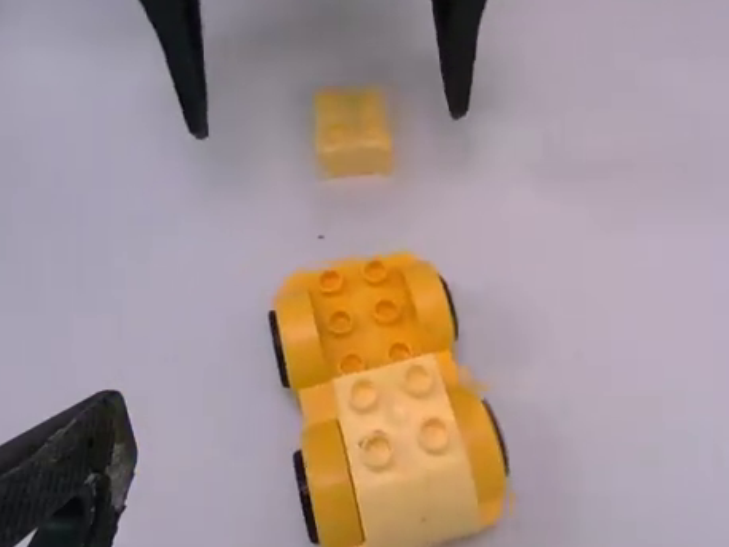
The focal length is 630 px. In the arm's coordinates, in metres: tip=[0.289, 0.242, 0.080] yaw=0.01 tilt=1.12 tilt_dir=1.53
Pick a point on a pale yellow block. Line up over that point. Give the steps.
Pale yellow block: at (409, 466)
Where the gripper would land: (408, 530)
Offset right in the image ~ -0.001 m
Offset up in the image ~ 0.015 m
Image right, in the arm's axes = (cos(yaw), sin(yaw)) = (cos(0.01), sin(0.01)) = (1.000, 0.010)
Image up, in the arm's axes = (-sin(yaw), cos(yaw)) = (-0.010, 1.000)
Move = offset right * image right + offset up * image up = -0.001 * (1.000, 0.010) + 0.015 * (-0.010, 1.000) = (-0.001, 0.015) m
Goal = tip + move = (0.289, 0.242) + (-0.001, 0.015) = (0.288, 0.257) m
Length of the move = sqrt((-0.001)**2 + 0.015**2) = 0.015 m
Already lined up (within 0.02 m)? 0.015 < 0.02, so yes
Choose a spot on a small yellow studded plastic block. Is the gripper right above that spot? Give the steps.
Small yellow studded plastic block: at (354, 131)
Where the gripper would land: (408, 530)
Offset right in the image ~ -0.026 m
Offset up in the image ~ 0.153 m
Image right, in the arm's axes = (cos(yaw), sin(yaw)) = (cos(0.01), sin(0.01)) = (1.000, 0.010)
Image up, in the arm's axes = (-sin(yaw), cos(yaw)) = (-0.010, 1.000)
Move = offset right * image right + offset up * image up = -0.026 * (1.000, 0.010) + 0.153 * (-0.010, 1.000) = (-0.028, 0.153) m
Goal = tip + move = (0.289, 0.242) + (-0.028, 0.153) = (0.261, 0.395) m
Length of the move = sqrt((-0.028)**2 + 0.153**2) = 0.156 m
Lined up (within 0.02 m)? 0.156 >= 0.02, so no
